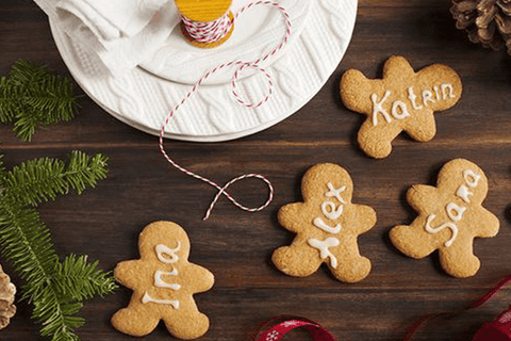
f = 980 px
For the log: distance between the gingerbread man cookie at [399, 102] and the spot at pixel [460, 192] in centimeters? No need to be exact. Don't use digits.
Nine centimetres.
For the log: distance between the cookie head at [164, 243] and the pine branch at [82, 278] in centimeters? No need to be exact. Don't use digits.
Seven centimetres.
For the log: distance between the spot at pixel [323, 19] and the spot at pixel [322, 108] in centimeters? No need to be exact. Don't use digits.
Seven centimetres.
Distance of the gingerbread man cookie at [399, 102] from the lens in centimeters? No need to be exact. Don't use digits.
Seventy-eight centimetres.
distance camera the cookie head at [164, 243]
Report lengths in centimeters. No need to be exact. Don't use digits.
Seventy-six centimetres.
